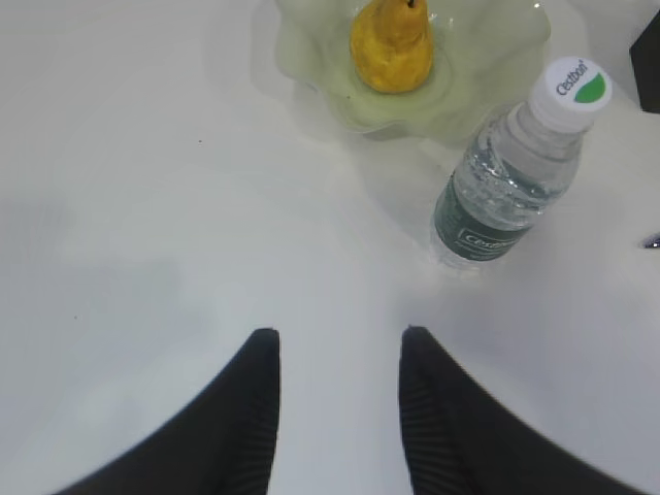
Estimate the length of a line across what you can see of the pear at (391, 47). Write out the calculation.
Actual size: about 6.4 cm
Edge pixels: (350, 47), (431, 47)
Apparent size = 431 - 350 = 81 px
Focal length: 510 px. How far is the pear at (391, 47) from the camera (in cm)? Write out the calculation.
Distance from the camera = focal length * actual size / apparent size = 510 * 6.4 / 81 = 40.3 cm
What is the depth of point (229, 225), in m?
0.386
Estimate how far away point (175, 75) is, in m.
0.441
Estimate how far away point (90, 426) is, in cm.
32.6
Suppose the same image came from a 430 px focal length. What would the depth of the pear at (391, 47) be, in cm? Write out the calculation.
Distance from the camera = focal length * actual size / apparent size = 430 * 6.4 / 81 = 34.0 cm
